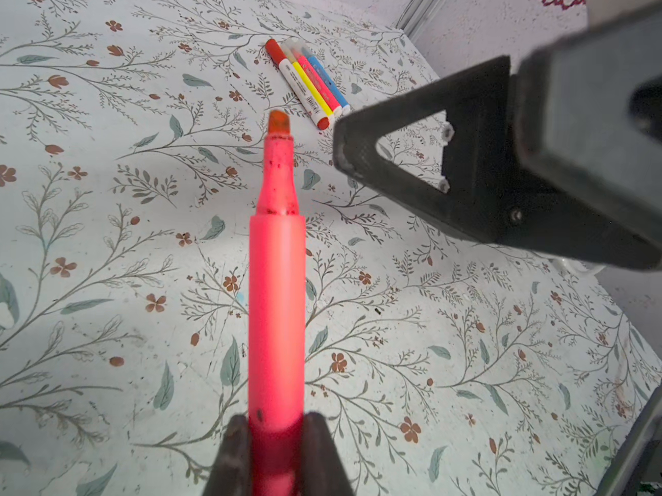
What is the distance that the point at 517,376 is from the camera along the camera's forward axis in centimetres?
38.7

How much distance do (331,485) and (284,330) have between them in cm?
3.2

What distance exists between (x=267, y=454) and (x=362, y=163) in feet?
0.28

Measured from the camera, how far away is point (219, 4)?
452mm

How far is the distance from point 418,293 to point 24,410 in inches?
12.83

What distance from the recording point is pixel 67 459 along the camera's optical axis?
0.16 m

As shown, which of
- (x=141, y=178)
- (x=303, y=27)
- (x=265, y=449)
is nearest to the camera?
(x=265, y=449)

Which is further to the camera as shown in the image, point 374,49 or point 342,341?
point 374,49

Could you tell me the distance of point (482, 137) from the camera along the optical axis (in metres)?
0.14

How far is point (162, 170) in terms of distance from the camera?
0.28 m

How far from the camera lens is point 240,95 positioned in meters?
0.38

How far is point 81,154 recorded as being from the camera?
0.24 m

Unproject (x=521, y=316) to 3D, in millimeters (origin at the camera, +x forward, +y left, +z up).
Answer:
(446, -218, -74)

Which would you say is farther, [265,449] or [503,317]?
[503,317]

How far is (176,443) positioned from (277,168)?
0.18m

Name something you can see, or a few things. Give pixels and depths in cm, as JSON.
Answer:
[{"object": "uncapped neon-pink plastic marker pen", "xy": [276, 279], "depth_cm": 8.6}]

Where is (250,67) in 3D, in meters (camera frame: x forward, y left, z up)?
(0.415, 0.104, 0.213)

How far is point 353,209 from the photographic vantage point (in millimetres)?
383
